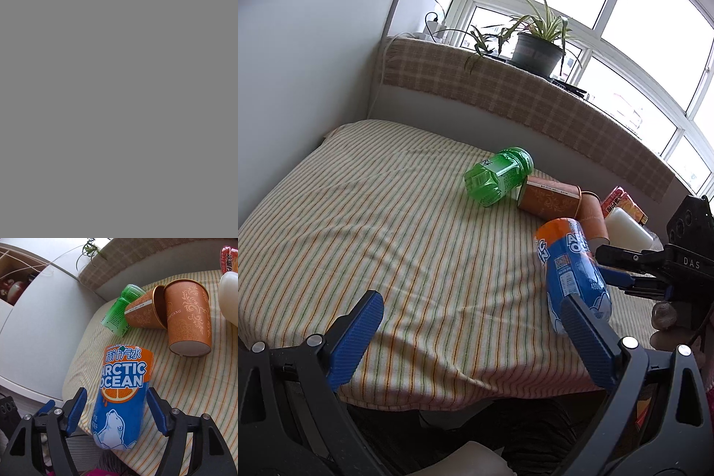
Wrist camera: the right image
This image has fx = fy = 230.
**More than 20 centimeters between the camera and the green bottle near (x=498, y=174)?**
Yes.

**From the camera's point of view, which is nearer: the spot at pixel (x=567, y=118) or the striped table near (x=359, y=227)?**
The striped table near (x=359, y=227).

